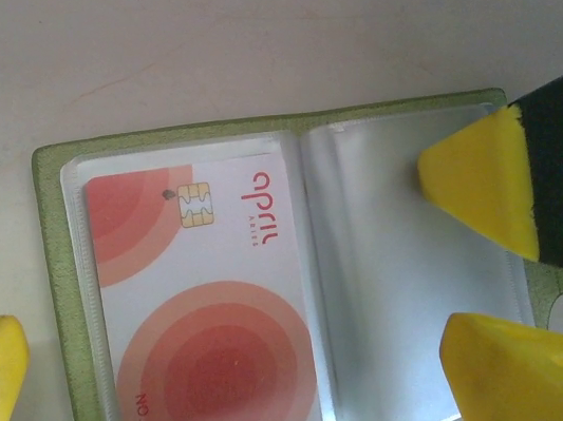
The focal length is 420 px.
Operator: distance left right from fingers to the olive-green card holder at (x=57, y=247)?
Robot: 4.7 cm to the left
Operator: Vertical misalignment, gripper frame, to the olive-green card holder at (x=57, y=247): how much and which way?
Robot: 0.7 cm up
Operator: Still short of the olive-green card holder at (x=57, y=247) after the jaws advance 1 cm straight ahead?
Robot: yes
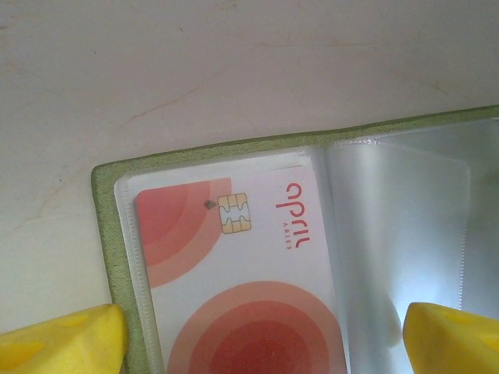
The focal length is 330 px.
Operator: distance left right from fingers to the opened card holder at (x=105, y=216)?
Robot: 4.9 cm to the left
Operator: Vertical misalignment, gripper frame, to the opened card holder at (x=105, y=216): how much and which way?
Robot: 2.4 cm up
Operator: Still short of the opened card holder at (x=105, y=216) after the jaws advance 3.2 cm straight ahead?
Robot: no
